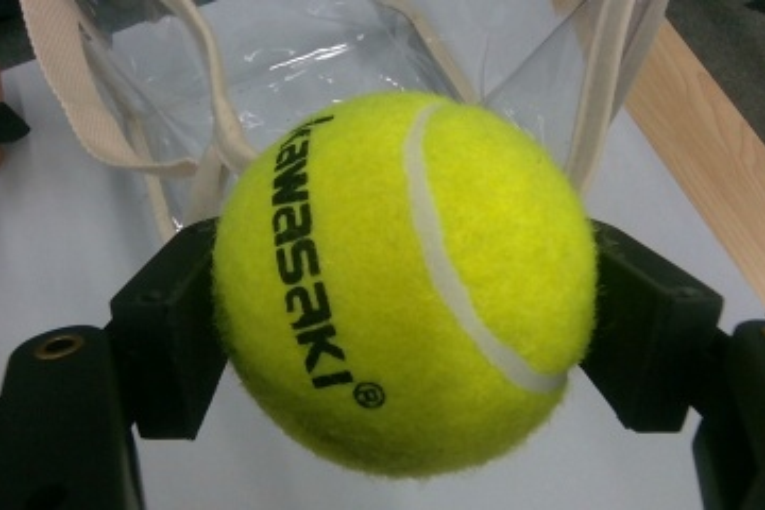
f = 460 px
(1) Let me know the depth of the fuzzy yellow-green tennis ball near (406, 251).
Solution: 6.2 cm.
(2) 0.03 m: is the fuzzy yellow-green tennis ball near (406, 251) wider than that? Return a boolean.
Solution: True
